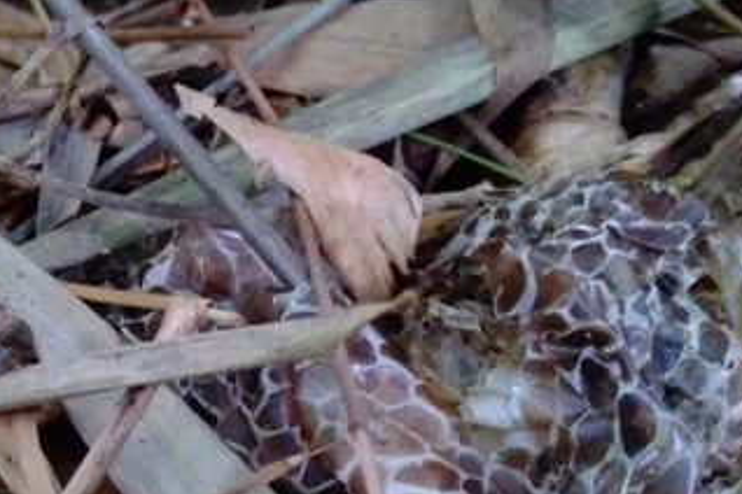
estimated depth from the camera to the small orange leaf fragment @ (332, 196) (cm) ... 30
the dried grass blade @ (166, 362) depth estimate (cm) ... 27
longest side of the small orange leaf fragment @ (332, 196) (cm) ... 4
